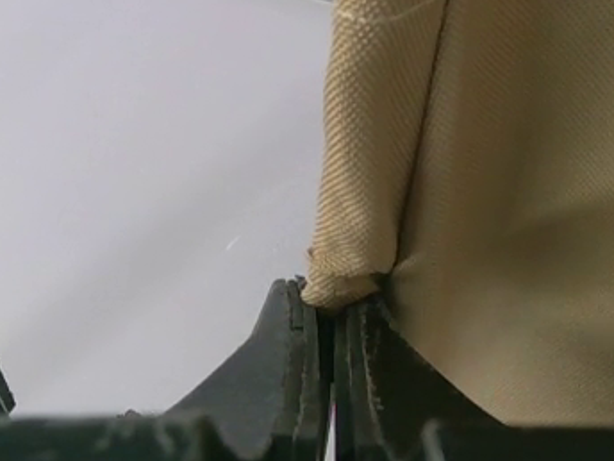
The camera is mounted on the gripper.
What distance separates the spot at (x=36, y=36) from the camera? 719 millimetres, roughly.
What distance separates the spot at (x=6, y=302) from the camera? 673 millimetres, roughly.
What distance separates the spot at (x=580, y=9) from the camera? 127 millimetres, roughly.
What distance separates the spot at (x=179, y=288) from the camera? 730 millimetres, roughly.
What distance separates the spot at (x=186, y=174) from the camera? 751 millimetres, roughly.
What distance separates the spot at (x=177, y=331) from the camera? 723 millimetres, roughly.
